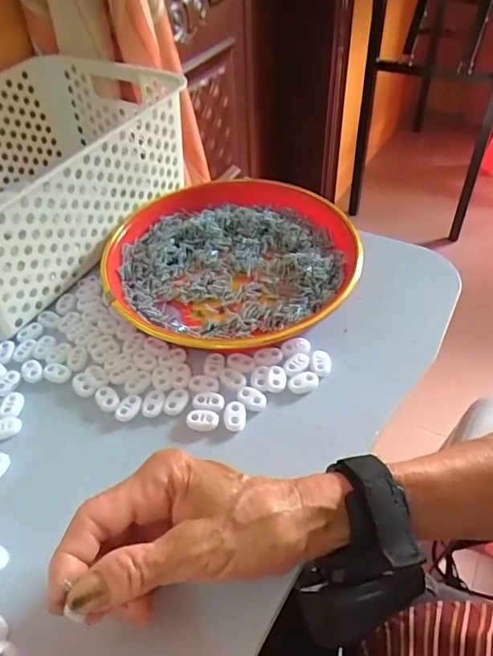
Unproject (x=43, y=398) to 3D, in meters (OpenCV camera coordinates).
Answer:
(-0.148, 0.052, 0.364)

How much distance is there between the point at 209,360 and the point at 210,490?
0.148 metres

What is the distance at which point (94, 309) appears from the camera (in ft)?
1.392

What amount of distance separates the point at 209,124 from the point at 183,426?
1.030 meters

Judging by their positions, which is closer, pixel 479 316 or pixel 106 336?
pixel 106 336

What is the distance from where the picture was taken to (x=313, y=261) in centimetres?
42.7

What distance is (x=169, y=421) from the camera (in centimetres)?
34.8

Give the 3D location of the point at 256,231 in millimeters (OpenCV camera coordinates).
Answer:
(9, -92, 472)

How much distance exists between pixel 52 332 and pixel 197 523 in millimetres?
242

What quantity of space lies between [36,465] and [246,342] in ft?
0.536

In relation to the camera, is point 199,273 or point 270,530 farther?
point 199,273

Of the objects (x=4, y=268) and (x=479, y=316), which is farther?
(x=479, y=316)

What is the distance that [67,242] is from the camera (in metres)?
0.421

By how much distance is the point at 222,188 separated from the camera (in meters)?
0.503

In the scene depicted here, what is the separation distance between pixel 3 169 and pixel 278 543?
19.42 inches

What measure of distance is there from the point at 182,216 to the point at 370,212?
1303 millimetres

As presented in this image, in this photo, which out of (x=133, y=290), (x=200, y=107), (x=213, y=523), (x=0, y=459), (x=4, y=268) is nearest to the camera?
(x=213, y=523)

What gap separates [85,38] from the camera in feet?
1.758

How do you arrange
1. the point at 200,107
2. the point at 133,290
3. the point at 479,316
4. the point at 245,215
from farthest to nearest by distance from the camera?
the point at 479,316 → the point at 200,107 → the point at 245,215 → the point at 133,290

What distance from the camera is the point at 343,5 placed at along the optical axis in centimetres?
186.1

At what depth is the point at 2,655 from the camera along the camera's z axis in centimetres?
21.1

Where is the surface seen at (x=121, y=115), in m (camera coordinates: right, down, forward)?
(-0.137, -0.234, 0.547)

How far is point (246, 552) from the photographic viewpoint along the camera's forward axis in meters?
0.228
